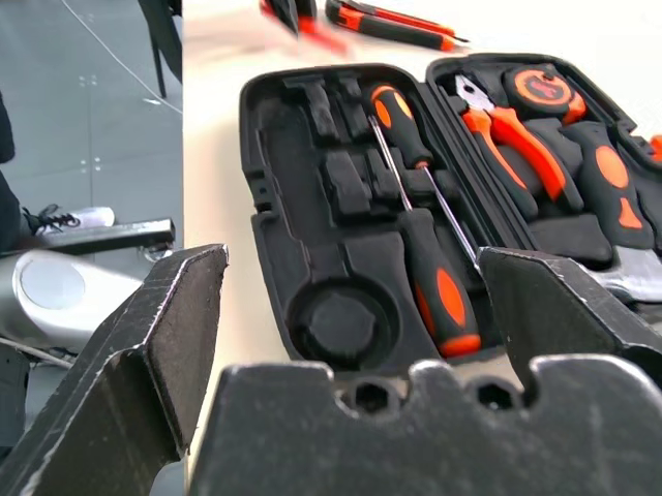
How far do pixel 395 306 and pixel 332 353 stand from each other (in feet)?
0.135

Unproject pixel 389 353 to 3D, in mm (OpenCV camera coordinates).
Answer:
(31, 52, 201)

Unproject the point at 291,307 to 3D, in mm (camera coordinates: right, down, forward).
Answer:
(-18, 31, 211)

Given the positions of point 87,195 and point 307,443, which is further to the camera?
point 87,195

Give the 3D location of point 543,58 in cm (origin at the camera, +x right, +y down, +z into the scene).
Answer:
(18.6, -16.2, 34.9)

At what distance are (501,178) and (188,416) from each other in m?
0.248

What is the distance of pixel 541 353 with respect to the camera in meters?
0.076

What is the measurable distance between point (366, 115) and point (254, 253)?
0.142 meters

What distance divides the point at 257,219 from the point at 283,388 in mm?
191

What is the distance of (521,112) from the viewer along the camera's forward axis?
318 millimetres

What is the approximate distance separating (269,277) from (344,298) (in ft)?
0.137

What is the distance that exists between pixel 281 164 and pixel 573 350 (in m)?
0.247

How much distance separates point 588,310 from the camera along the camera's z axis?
6.3 centimetres

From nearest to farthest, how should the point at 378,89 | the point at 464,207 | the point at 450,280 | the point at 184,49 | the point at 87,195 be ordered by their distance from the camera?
1. the point at 450,280
2. the point at 464,207
3. the point at 378,89
4. the point at 184,49
5. the point at 87,195

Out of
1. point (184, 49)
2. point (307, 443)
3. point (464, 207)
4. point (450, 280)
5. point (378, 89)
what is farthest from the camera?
point (184, 49)

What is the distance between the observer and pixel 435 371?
0.167ft

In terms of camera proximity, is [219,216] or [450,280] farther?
[219,216]

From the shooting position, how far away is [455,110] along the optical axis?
0.981 ft

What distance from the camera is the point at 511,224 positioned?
24.5cm

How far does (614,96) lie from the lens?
0.373 m

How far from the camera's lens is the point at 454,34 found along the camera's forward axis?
0.408 m

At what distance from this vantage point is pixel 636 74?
0.397 meters

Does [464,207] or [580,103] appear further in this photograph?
[580,103]
